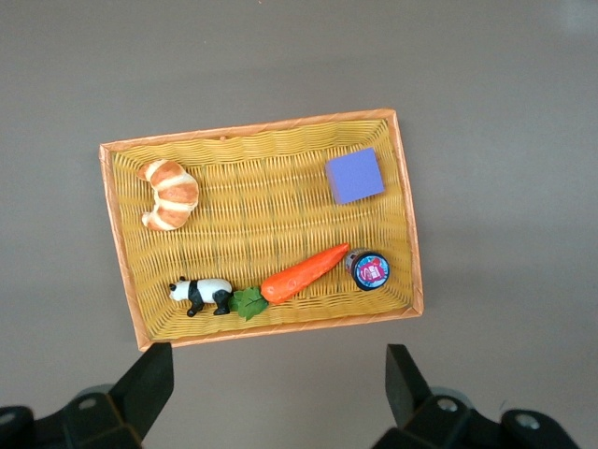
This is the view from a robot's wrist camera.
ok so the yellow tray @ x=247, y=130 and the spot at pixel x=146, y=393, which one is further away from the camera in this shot The yellow tray @ x=247, y=130.
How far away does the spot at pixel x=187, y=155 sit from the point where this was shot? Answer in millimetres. 507 millimeters.
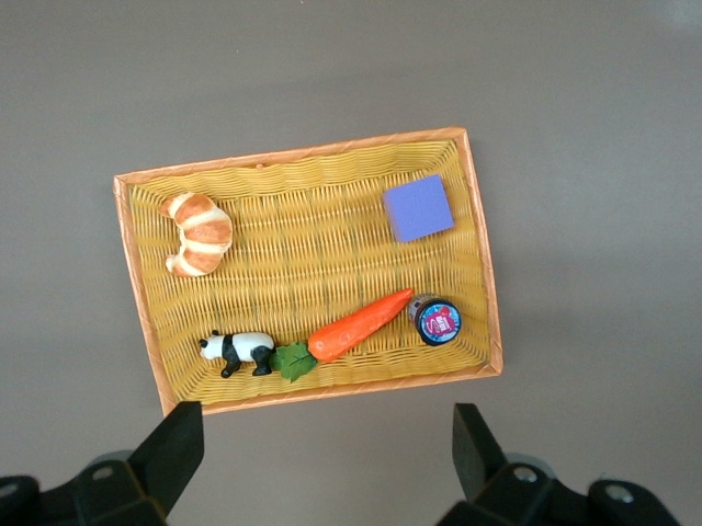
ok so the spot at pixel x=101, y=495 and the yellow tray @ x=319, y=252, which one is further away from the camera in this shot The yellow tray @ x=319, y=252.
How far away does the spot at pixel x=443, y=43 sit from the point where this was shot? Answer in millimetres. 520 millimeters.
